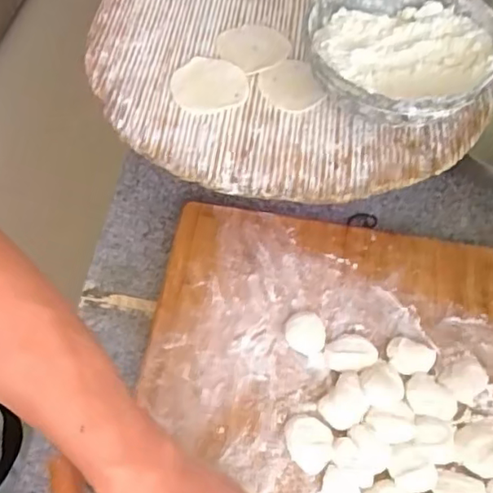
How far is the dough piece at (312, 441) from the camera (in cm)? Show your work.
Edge pixels: (309, 414), (309, 474)
Real size ≈ 5.0 cm
Size in the image = 474 - 414 = 60 px
Focal length ≈ 590 px
Distance = focal length * real size / size in the image = 590 * 5.0 / 60 = 49.2 cm
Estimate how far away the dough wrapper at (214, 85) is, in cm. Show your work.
Edge pixels: (169, 85), (249, 85)
Real size ≈ 8.0 cm
Size in the image = 249 - 169 = 80 px
Distance = focal length * real size / size in the image = 590 * 8.0 / 80 = 59.0 cm
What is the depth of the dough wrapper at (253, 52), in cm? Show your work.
Edge pixels: (215, 49), (291, 49)
Real size ≈ 7.9 cm
Size in the image = 291 - 215 = 76 px
Distance = focal length * real size / size in the image = 590 * 7.9 / 76 = 61.3 cm
